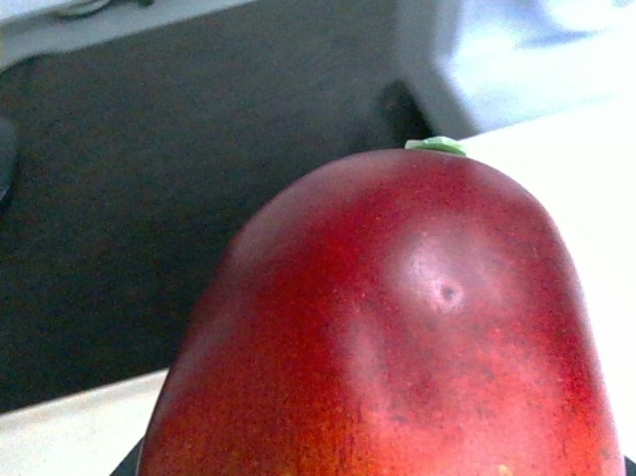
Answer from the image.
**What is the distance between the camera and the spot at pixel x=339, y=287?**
Looks like 6.7 cm.

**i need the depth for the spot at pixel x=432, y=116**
That's 37.3 cm.

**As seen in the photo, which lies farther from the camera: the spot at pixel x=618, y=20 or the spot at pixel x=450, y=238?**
The spot at pixel x=618, y=20 is the more distant one.

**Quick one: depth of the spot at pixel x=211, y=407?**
6.4 cm from the camera.

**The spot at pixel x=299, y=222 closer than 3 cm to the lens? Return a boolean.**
False

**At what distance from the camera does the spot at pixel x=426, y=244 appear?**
Somewhere near 7.0 cm.

